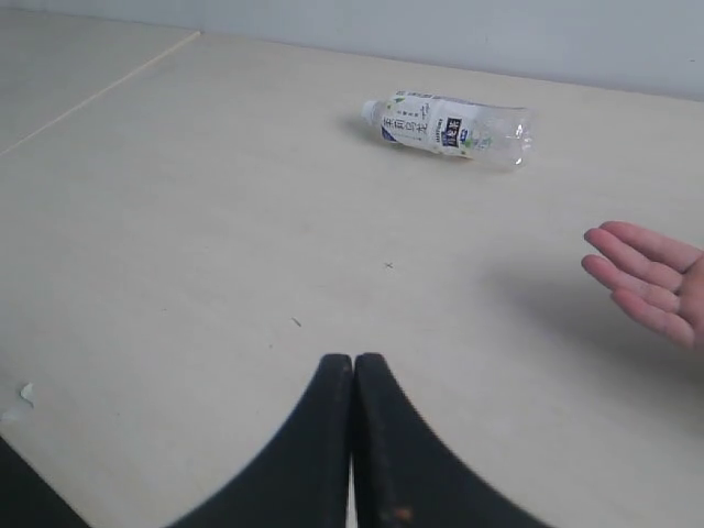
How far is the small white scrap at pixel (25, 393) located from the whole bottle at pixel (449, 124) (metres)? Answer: Roughly 0.490 m.
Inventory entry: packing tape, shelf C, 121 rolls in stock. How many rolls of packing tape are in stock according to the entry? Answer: There are 121 rolls of packing tape in stock.
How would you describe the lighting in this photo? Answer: Soft and fairly even
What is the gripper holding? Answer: The gripper doesn't appear to be holding anything.
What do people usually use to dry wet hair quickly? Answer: A hair dryer
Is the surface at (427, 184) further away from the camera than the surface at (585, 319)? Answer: Yes.
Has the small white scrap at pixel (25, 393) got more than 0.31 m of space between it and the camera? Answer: Yes.
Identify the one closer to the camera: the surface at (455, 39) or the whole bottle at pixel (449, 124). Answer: The whole bottle at pixel (449, 124).
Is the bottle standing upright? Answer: No, the bottle is lying on its side.
